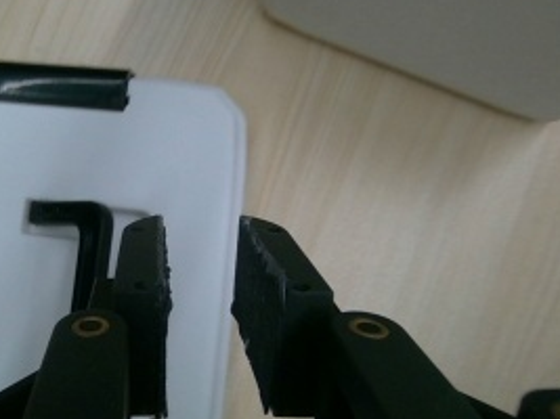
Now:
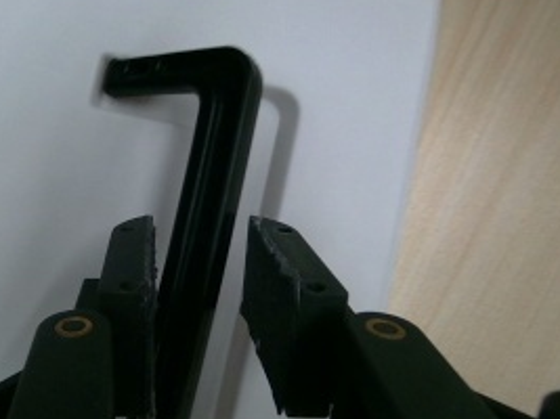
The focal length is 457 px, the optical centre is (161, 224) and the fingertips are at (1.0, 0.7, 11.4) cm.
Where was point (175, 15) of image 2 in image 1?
[67, 168]
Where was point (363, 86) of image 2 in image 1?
[189, 202]
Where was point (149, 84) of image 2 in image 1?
[54, 219]
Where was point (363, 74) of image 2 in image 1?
[189, 194]
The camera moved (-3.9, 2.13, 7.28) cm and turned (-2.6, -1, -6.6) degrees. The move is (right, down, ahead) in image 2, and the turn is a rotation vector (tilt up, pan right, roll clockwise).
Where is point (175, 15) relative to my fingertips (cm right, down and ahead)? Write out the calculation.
In image 1: (67, 168)
Lens distortion: small
Corrected for the turn = (67, 168) rotated by (2.6, 1, 6.6) degrees = (83, 137)
Parallax in y = 137 - 15 = 122 px
Pixels from centre = 137 - 224 = -87 px
Depth = (focal length · move down - pixels from centre · move ahead) / parallax = (457 · 2.13 - (-87) · 7.28) / 122 = (973.41 - (-633.36)) / 122 = 1606.77 / 122 = 13.2 cm
Right of the camera = (x - centre x) · depth / focal length = (175 - 161) · 13.2 / 457 = 0.4 cm
Down from the camera = (y - centre y) · depth / focal length = (15 - 224) · 13.2 / 457 = -6.0 cm
From the fingertips = (right, down, depth) - fingertips = (0.4, -6.0, 13.2) - (1.0, 0.7, 11.4) = (-0.6, -6.7, 1.8) cm
Between the fingers? no
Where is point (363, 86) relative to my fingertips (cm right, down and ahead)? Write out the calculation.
In image 1: (189, 202)
Lens distortion: small
Corrected for the turn = (189, 202) rotated by (2.6, 1, 6.6) degrees = (201, 185)
Parallax in x = 201 - 363 = -162 px
Pixels from centre = 201 - 161 = 40 px
Depth = (focal length · move right - pixels from centre · move ahead) / parallax = (457 · (-3.9) - 40 · 7.28) / (-162) = (-1782.3 - 291.2) / (-162) = -2073.5 / (-162) = 12.8 cm
Right of the camera = (x - centre x) · depth / focal length = (363 - 161) · 12.8 / 457 = 5.7 cm
Down from the camera = (y - centre y) · depth / focal length = (86 - 224) · 12.8 / 457 = -3.9 cm
From the fingertips = (right, down, depth) - fingertips = (5.7, -3.9, 12.8) - (1.0, 0.7, 11.4) = (4.7, -4.6, 1.4) cm
Between the fingers? no
